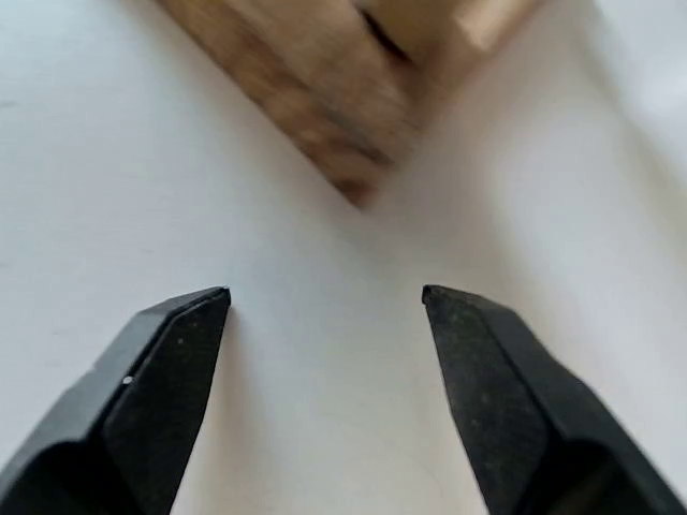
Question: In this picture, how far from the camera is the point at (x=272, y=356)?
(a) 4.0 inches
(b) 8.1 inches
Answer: (a)

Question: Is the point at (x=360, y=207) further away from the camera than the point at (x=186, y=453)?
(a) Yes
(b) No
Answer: (a)

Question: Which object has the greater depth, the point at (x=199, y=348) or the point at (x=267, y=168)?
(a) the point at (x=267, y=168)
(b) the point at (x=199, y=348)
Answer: (a)

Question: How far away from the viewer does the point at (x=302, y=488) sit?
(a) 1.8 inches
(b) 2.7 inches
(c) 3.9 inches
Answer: (c)

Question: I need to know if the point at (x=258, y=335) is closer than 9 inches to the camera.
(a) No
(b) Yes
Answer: (b)

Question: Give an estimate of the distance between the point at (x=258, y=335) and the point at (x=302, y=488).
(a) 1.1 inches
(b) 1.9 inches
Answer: (b)

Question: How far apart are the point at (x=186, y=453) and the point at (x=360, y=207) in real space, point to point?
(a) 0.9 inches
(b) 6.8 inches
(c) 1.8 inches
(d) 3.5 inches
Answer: (d)

